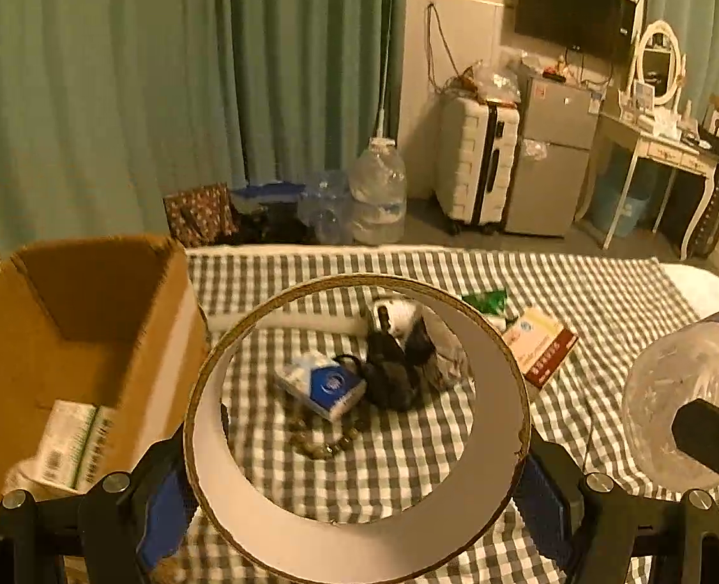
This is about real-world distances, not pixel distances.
> Length of the straight line joining the spot at (156, 22) and the spot at (329, 2)? Answer in a sentence.
Going straight from the spot at (156, 22) to the spot at (329, 2) covers 88.5 cm.
> For my depth test, please say which of the spot at (113, 66) and the spot at (507, 112) is the farther object. Answer in a sentence.
As for the spot at (113, 66) and the spot at (507, 112), the farther away is the spot at (507, 112).
> which one is more distant the spot at (156, 22) or the spot at (329, 2)
Answer in a sentence.
Of the spot at (156, 22) and the spot at (329, 2), the camera is farther from the spot at (329, 2).
> What's the z-distance of the spot at (198, 66) from the camera? Answer in a sentence.
The spot at (198, 66) appears at a camera distance of 141.9 cm.
> Is the gap between the camera and the spot at (120, 346) smaller than 20 cm?
Nope.
> I'd like the distance from the camera to the spot at (462, 523). Answer in a sentence.
The z-distance from the camera to the spot at (462, 523) is 9.5 cm.
